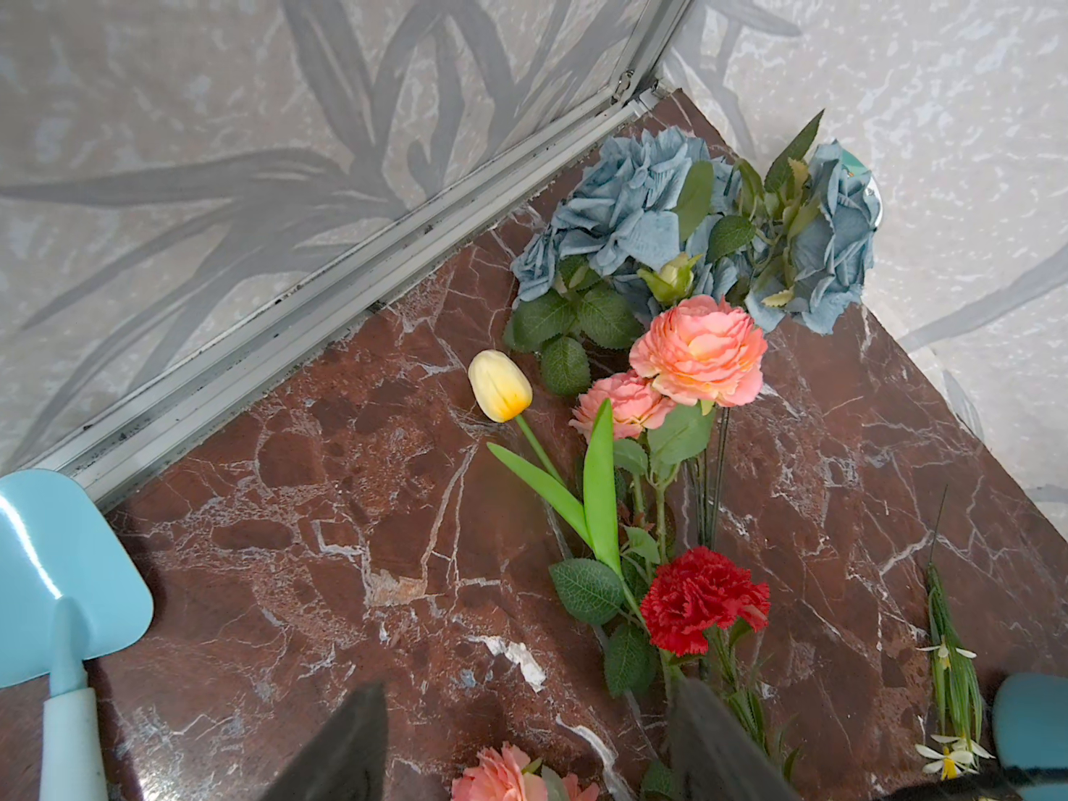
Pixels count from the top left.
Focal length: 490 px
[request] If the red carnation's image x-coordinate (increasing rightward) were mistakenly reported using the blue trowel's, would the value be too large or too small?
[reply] too small
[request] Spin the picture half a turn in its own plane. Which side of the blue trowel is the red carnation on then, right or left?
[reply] left
